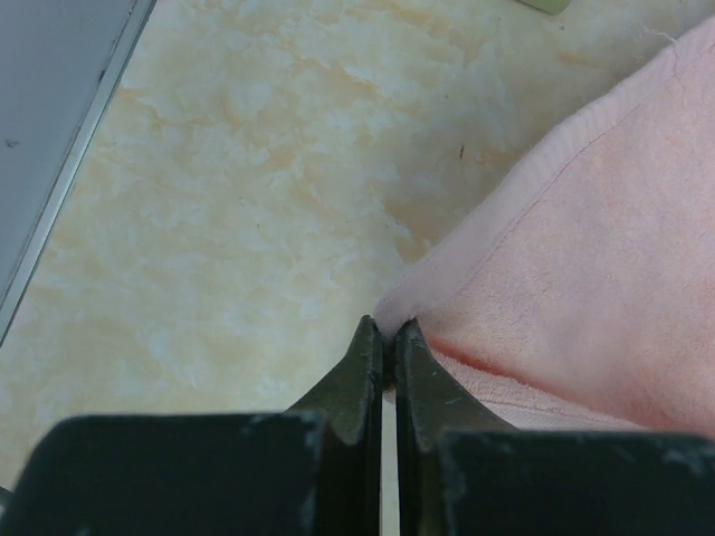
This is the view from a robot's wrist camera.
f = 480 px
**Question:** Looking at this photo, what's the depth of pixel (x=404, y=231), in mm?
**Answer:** 285

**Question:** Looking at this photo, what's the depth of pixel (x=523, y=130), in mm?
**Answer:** 275

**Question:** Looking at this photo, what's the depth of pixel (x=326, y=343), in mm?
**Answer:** 292

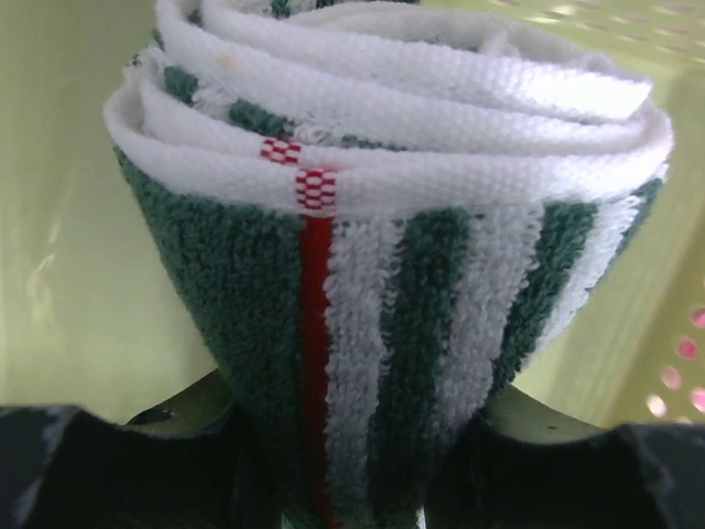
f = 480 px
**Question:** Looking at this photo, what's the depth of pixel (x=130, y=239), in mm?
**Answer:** 167

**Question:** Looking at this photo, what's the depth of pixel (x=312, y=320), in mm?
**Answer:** 66

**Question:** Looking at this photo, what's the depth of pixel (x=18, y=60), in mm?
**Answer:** 143

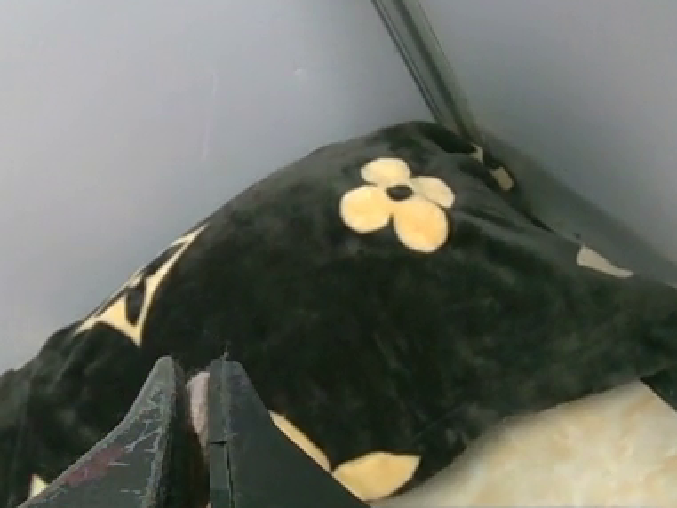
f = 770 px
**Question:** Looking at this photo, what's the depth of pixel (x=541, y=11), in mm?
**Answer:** 567

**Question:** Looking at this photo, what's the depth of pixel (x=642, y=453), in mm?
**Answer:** 600

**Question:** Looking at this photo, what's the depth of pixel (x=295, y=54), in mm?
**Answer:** 785

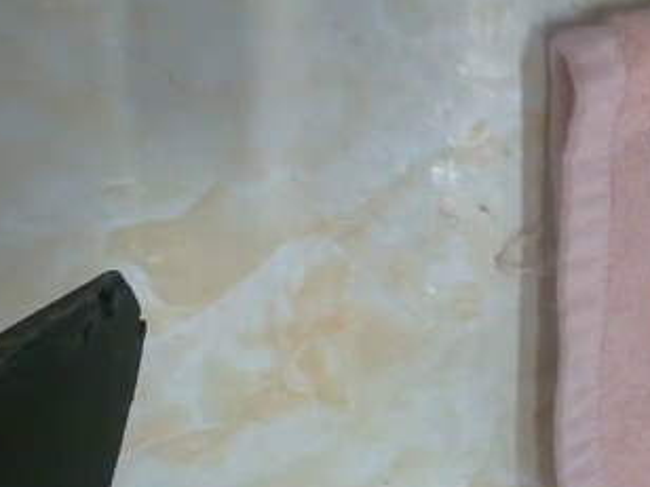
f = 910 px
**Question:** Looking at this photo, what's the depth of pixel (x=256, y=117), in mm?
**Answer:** 222

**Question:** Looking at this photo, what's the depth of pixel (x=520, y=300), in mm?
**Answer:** 260

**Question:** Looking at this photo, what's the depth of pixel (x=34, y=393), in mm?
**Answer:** 111

